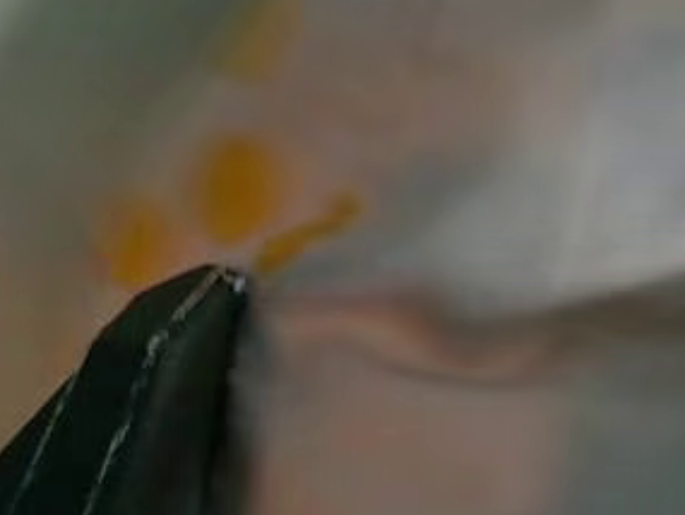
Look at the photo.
Q: What's the depth to point (267, 347) (inches)? Just the number.
A: 4.2
Q: What distance is the pillow cloth near (505, 299) from the camera at (inches)? Just the number.
A: 3.9
Q: Range to point (347, 427) (inches)? Just the number.
A: 4.0
Q: Quick check: how far is the pillow cloth near (505, 299) from point (347, 427) (inches)? Just the number.
A: 0.8
Q: Given point (652, 321) and point (126, 504), return the one closer to the camera.
A: point (126, 504)
Q: What distance is point (513, 395) from the camera at (inches)? Just the number.
A: 3.9
